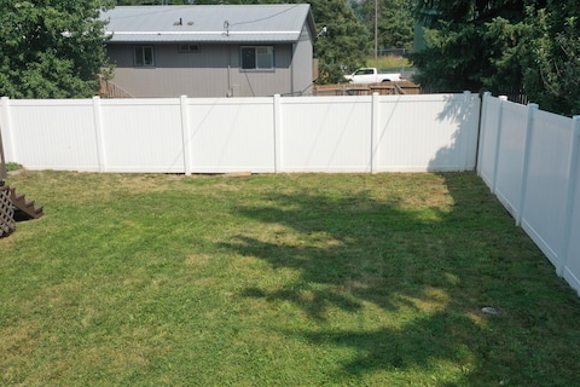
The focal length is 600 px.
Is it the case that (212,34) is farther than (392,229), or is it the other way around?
(212,34)

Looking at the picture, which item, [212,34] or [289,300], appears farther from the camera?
[212,34]

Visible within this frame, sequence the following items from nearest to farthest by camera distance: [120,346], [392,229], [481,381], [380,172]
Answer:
[481,381] → [120,346] → [392,229] → [380,172]

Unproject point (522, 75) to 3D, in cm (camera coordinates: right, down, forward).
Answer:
(440, -223, 1122)

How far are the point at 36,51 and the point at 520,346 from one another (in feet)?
50.0

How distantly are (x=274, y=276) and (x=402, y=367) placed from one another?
2.25 metres

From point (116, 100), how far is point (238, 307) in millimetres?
7868

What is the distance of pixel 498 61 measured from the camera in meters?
11.4

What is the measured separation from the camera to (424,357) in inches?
177

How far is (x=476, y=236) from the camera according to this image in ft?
25.1

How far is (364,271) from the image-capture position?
21.0ft

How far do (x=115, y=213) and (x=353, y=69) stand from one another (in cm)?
3557

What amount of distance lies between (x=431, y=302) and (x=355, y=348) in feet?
3.92

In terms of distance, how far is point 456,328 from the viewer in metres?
4.98

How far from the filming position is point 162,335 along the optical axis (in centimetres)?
506

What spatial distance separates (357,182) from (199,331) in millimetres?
6807

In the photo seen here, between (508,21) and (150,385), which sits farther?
(508,21)

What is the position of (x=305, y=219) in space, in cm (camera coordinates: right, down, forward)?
(22, 38, 871)

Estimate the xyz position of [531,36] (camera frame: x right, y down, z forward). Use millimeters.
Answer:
(4420, -2868, 10875)

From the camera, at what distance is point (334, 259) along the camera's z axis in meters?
6.85

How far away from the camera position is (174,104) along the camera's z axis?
1223cm

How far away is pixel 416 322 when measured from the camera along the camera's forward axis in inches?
201

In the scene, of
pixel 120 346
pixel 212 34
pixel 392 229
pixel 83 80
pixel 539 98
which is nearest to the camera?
pixel 120 346
